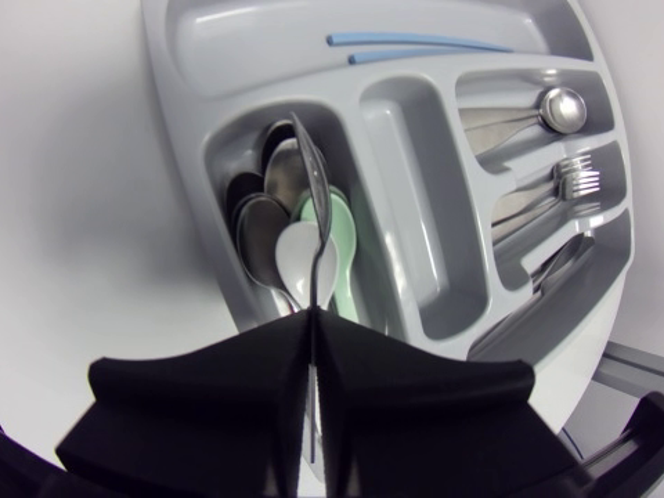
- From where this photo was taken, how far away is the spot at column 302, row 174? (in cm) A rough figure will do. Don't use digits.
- thirteen centimetres
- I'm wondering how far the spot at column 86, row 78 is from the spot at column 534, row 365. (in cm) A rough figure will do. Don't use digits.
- thirty-two centimetres
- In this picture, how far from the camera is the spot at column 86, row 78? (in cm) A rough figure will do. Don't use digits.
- eleven centimetres
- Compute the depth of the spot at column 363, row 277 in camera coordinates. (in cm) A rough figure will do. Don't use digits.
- fifteen centimetres
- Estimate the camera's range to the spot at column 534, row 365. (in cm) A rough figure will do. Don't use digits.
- seventeen centimetres
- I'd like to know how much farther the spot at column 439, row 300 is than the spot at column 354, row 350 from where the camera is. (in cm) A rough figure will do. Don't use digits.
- eleven centimetres
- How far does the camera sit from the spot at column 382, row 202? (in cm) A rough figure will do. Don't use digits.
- thirteen centimetres
